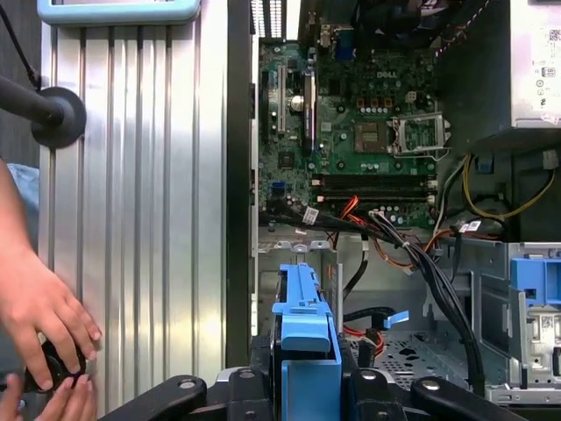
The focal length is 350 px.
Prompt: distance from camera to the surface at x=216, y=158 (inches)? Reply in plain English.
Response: The distance from the camera to the surface at x=216, y=158 is 18.6 inches.

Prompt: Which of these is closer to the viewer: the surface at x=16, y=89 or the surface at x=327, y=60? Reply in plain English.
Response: Of the surface at x=16, y=89 and the surface at x=327, y=60, the lower depth value goes to the surface at x=16, y=89.

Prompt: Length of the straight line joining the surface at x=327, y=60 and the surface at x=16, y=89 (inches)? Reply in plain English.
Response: The 3D distance between the surface at x=327, y=60 and the surface at x=16, y=89 comes to 14.6 inches.

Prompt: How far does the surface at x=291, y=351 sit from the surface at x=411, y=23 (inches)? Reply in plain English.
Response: The straight-line distance between the surface at x=411, y=23 and the surface at x=291, y=351 is 14.8 inches.

